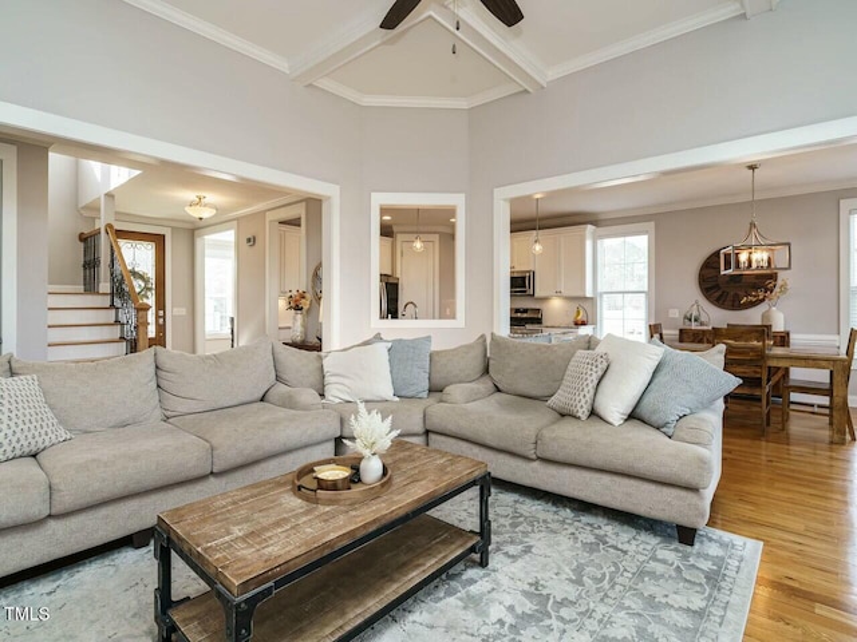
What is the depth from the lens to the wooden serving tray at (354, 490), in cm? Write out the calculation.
Opposite edges: (291, 480), (392, 480)
True span across the view ≈ 38.7 cm
Span in the image = 392 − 291 = 101 px
Focal length ≈ 460 px
Depth = focal length × true span / span in the image = 460 × 38.7 / 101 = 176.3 cm
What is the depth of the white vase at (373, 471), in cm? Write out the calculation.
Opposite edges: (371, 455), (371, 484)
True span across the view ≈ 11.8 cm
Span in the image = 484 − 455 = 29 px
Depth = focal length × true span / span in the image = 460 × 11.8 / 29 = 187.2 cm
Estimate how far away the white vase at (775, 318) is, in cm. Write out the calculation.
Opposite edges: (773, 306), (773, 331)
True span across the view ≈ 29.6 cm
Span in the image = 331 − 306 = 25 px
Depth = focal length × true span / span in the image = 460 × 29.6 / 25 = 544.6 cm
